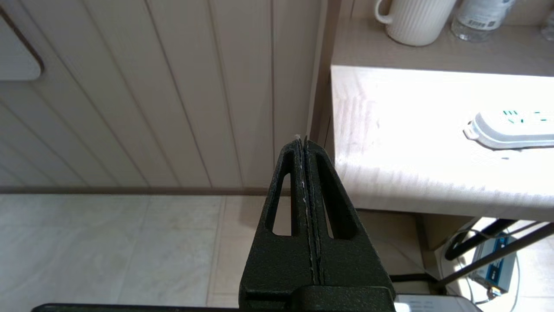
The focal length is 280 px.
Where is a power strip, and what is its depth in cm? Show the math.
Pixel: (510, 130)
Opposite edges: (508, 105), (508, 149)
Size in the image = 149 − 105 = 44 px
True size ≈ 5.2 cm
Depth = focal length × true size / size in the image = 280 × 5.2 / 44 = 33.1 cm
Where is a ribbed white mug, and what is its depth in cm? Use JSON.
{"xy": [415, 21], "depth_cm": 43.8}
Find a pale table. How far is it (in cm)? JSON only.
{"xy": [389, 173], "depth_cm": 32.3}
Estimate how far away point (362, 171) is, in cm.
32.4
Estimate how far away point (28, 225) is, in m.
1.094
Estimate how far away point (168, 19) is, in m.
0.582
